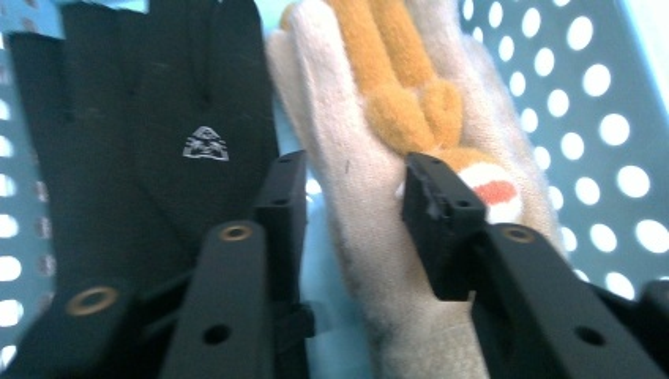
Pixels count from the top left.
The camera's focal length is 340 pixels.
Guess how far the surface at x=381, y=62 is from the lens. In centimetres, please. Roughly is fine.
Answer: The camera is 13 cm from the surface at x=381, y=62.
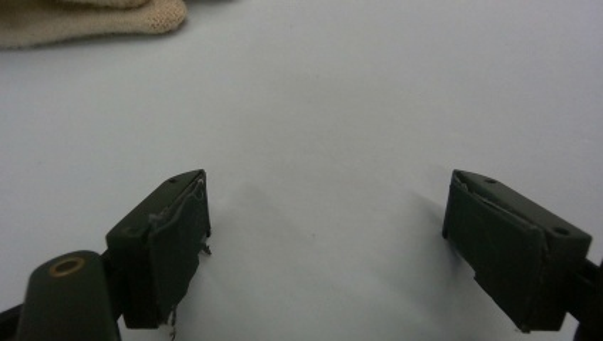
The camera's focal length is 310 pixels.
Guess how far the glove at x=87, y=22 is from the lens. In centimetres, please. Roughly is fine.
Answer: The camera is 15 cm from the glove at x=87, y=22.
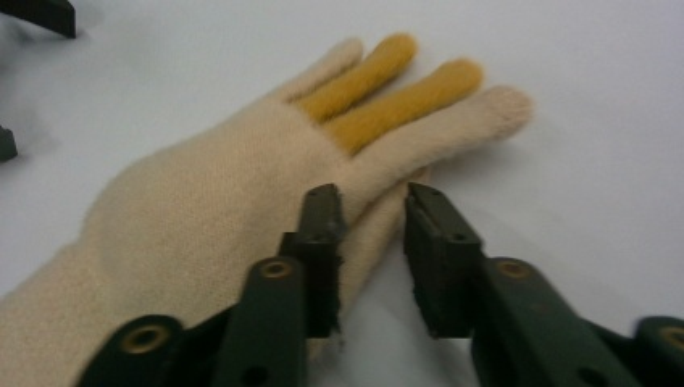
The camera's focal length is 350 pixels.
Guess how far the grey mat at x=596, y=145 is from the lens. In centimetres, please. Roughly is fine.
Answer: The camera is 13 cm from the grey mat at x=596, y=145.
